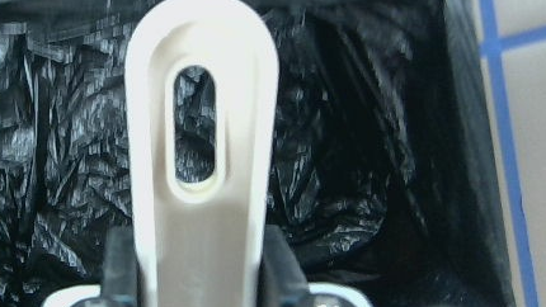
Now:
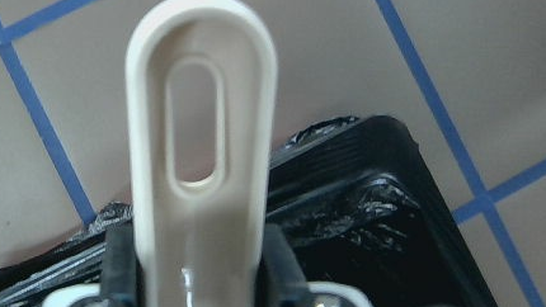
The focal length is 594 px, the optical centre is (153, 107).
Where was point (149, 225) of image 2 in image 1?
moved
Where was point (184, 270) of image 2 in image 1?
moved
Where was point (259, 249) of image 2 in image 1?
on the gripper
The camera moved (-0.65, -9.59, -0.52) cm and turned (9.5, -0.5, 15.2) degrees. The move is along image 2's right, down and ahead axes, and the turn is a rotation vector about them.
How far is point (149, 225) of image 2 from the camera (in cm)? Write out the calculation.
In image 1: it moved, so can't triangulate
Depth by eye ~ 14.1 cm
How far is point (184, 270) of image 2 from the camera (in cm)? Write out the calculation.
In image 1: it moved, so can't triangulate
Depth by eye ~ 15.2 cm
